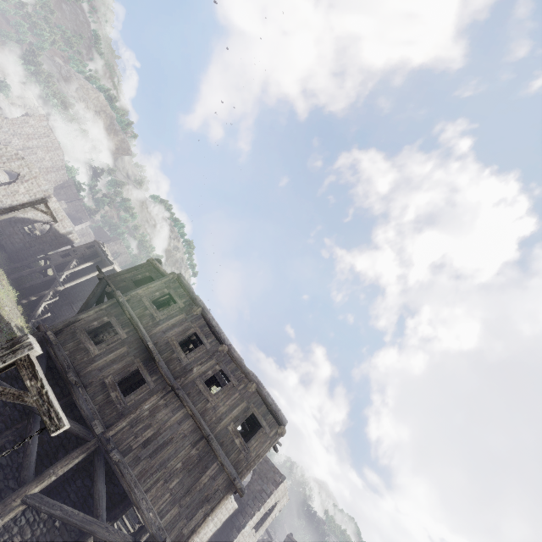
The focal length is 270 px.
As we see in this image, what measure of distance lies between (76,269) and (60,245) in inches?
327

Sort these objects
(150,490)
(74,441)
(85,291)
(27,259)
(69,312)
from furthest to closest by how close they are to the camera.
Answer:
1. (27,259)
2. (85,291)
3. (69,312)
4. (74,441)
5. (150,490)

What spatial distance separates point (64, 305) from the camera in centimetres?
3016

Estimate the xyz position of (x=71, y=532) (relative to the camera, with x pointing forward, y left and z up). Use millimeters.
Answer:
(9969, 7336, -9610)

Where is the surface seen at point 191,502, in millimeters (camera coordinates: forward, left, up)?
(9852, 2879, -8420)

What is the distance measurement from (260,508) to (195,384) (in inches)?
781

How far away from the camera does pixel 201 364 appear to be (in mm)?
12133

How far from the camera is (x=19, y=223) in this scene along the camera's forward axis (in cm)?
3409

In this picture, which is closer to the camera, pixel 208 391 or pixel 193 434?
pixel 193 434

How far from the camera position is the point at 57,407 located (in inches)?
153

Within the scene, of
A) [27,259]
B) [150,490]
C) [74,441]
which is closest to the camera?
[150,490]

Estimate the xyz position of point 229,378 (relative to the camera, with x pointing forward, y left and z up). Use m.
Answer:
(12.20, 1.85, -4.86)

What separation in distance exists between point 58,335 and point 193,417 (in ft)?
20.6

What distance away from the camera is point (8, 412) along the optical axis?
35.6 feet

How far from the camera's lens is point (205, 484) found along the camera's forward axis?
10.2 m

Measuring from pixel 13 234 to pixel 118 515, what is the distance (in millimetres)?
37857

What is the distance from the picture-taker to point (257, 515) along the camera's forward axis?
928 inches

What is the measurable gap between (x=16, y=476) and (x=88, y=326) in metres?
5.84

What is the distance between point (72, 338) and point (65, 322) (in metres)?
0.73

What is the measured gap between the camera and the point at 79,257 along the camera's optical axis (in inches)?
1315

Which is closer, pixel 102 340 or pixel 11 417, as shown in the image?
pixel 11 417

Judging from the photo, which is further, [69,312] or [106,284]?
[69,312]

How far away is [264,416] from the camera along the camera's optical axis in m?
12.0
